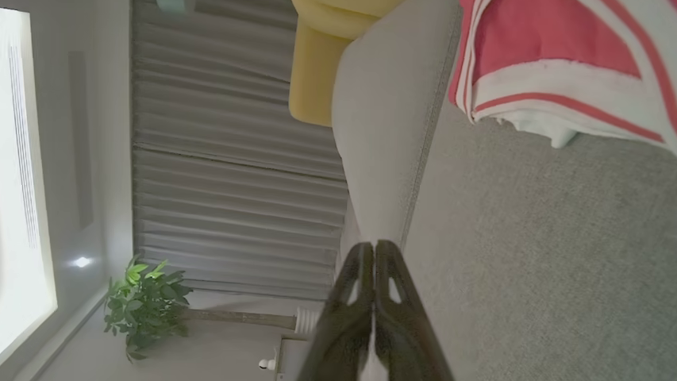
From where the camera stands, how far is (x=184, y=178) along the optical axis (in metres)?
3.793

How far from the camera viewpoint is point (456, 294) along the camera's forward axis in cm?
26.3

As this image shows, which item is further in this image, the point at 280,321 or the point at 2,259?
the point at 280,321

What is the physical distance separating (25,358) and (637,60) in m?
3.851

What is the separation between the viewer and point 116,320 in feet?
10.636

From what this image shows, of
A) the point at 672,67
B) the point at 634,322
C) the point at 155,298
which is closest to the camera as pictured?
the point at 672,67

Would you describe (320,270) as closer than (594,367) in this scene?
No

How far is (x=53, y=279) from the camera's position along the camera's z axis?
3.240 meters

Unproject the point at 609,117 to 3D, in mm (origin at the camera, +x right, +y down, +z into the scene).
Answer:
(93, -25, 129)

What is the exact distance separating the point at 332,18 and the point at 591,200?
1717 millimetres

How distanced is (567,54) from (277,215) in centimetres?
386.5

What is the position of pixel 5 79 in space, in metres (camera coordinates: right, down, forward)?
(-2.043, -0.678, 2.563)

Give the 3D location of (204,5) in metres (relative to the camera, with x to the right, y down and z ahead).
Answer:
(-1.084, -1.503, 3.394)

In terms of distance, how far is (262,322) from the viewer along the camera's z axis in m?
3.516

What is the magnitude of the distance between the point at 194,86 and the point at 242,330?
2232mm

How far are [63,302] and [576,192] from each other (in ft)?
13.776

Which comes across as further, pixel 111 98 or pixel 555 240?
pixel 111 98

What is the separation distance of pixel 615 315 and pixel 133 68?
156.36 inches

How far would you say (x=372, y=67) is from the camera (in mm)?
1012

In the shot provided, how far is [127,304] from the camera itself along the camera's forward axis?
10.389 ft

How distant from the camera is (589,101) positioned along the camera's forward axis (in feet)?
0.459

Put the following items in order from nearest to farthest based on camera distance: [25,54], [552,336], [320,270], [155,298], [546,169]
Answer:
[552,336] → [546,169] → [25,54] → [155,298] → [320,270]

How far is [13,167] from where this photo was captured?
2725mm
